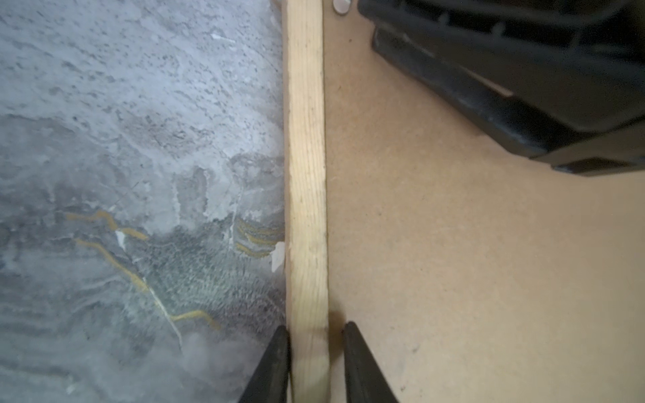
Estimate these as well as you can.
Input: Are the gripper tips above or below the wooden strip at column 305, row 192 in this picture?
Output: below
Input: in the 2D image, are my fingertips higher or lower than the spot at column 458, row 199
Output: lower
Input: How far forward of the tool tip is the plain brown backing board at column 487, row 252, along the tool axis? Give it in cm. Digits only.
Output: 2.7
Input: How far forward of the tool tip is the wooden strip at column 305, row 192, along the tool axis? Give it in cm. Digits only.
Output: 1.9
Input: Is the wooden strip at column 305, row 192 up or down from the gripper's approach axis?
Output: up
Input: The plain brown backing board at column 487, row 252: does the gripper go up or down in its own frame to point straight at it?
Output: up
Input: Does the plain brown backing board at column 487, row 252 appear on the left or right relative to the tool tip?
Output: right
